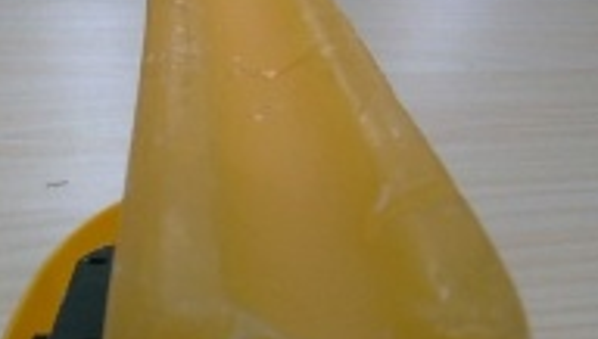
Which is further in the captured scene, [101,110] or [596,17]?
[596,17]

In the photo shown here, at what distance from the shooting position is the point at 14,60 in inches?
13.45

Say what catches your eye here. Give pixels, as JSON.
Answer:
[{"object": "block", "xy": [303, 281]}]

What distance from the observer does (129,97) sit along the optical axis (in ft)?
1.069

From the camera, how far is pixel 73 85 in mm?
330

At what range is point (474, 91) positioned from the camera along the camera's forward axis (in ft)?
1.251

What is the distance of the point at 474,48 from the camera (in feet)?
1.408

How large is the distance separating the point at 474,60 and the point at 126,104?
205 mm

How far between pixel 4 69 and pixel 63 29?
58 mm

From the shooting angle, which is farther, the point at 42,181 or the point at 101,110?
the point at 101,110

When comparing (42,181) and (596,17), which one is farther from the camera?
(596,17)

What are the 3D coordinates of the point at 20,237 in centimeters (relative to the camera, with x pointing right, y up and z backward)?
(-10.2, -2.4, -23.4)

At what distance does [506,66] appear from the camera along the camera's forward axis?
1.354 ft

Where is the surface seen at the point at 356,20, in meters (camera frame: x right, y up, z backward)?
(0.033, 0.091, -0.442)

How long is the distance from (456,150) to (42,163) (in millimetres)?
186

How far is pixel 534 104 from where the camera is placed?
1.244ft

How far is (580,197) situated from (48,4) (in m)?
0.307

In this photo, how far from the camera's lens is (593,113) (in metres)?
0.379
